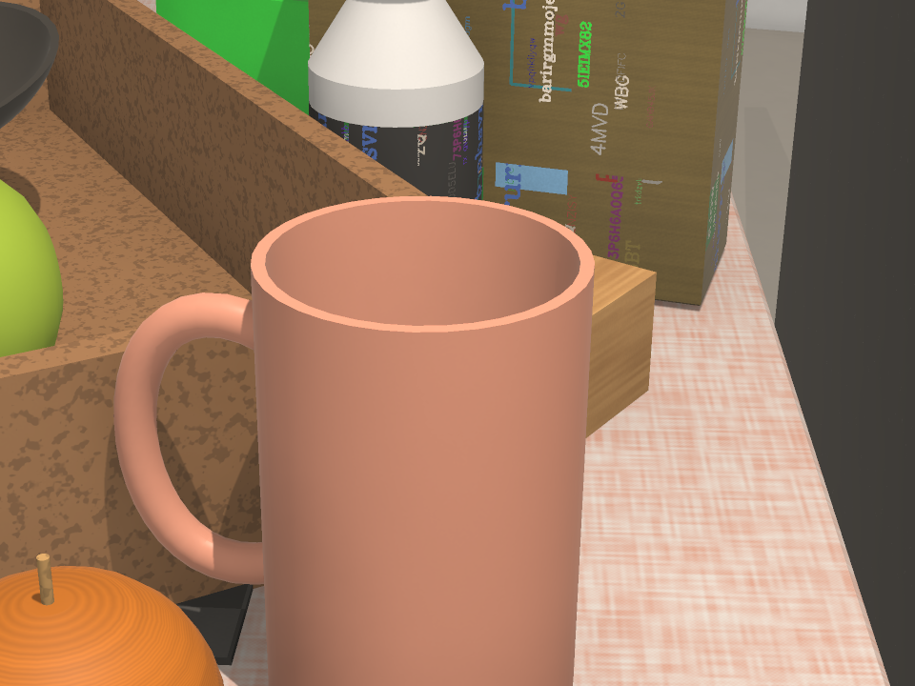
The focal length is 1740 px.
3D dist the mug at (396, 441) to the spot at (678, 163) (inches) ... 10.3
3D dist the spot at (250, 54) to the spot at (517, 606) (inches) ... 16.7
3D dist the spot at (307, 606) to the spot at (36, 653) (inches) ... 2.7
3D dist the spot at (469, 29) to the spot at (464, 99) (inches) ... 1.7
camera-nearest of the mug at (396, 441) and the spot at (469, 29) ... mug at (396, 441)
